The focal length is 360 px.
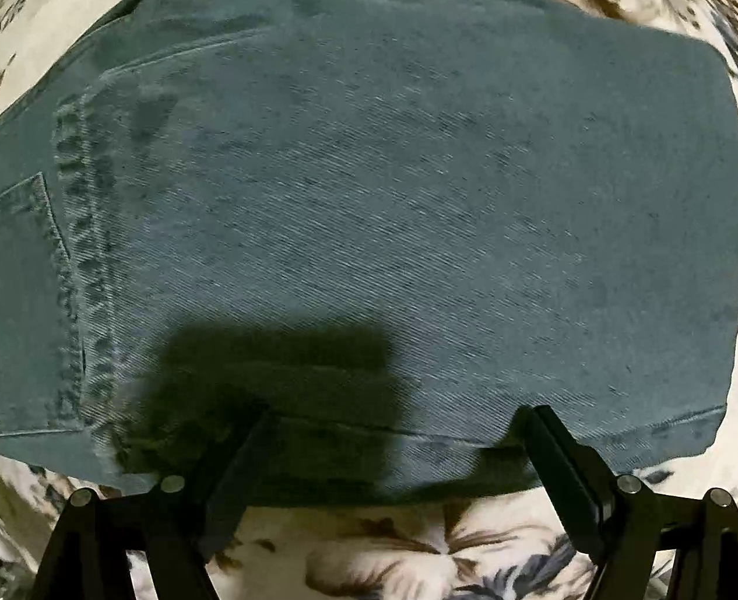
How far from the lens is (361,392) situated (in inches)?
3.88

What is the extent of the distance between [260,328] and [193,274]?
0.086ft

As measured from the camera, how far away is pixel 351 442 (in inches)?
3.86

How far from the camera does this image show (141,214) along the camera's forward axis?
0.10 metres

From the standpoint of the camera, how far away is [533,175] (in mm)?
103

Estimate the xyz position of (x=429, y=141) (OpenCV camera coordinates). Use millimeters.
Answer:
(18, -48, 101)

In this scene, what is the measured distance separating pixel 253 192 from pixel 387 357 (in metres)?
0.06

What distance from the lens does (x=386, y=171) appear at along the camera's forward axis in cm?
10.0

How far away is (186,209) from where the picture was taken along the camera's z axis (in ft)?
0.31

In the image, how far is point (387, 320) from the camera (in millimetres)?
100

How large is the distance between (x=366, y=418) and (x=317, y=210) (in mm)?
61

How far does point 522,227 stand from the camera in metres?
0.10

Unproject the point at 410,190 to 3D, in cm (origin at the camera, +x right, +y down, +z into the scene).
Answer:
(1.2, -3.2, 10.0)

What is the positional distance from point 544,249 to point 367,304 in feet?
0.19

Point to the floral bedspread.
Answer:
(449, 564)
